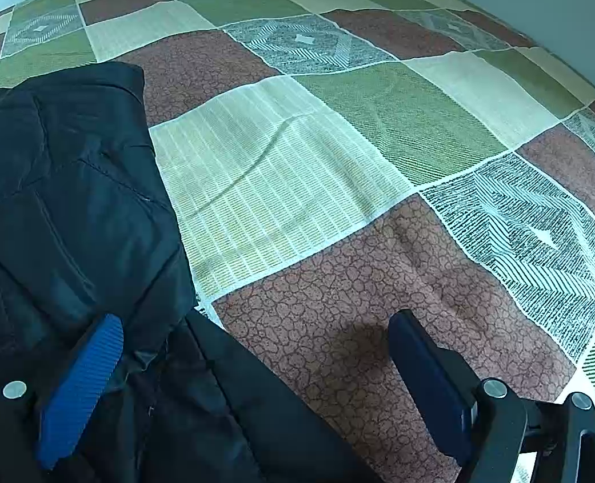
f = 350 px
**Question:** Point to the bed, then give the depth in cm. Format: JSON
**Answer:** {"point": [366, 136], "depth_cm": 17}

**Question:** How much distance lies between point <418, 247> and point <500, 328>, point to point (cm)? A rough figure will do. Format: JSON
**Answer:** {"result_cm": 5}

